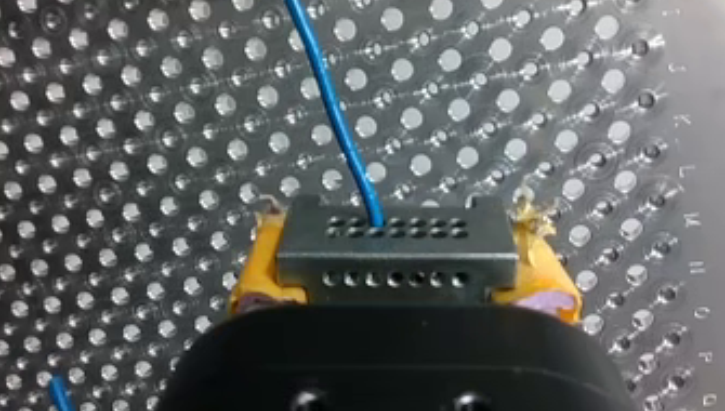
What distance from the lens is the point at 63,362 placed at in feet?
1.145

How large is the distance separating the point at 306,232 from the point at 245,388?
0.050 m

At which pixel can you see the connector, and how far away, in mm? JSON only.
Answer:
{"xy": [392, 243], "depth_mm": 121}

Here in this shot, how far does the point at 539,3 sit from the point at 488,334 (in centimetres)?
19.6

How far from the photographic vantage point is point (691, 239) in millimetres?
256

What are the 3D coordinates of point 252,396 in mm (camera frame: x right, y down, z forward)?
(-13, 22, 77)

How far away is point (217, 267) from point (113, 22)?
0.119 metres

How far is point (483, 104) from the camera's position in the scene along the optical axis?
0.262 m

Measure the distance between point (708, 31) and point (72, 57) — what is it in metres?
0.267

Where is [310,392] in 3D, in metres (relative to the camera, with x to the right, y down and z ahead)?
(-0.006, 0.022, 0.077)

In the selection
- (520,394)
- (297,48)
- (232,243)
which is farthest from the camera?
(232,243)

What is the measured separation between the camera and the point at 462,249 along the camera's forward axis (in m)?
0.118

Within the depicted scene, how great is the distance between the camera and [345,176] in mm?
284

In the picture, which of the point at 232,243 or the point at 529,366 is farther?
the point at 232,243

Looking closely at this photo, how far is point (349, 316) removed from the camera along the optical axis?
0.087 m

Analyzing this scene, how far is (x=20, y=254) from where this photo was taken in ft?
1.114

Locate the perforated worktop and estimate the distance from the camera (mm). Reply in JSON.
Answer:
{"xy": [100, 96], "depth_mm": 302}

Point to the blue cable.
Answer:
(321, 74)

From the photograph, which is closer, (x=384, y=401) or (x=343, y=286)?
(x=384, y=401)

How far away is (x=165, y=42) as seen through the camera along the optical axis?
287mm
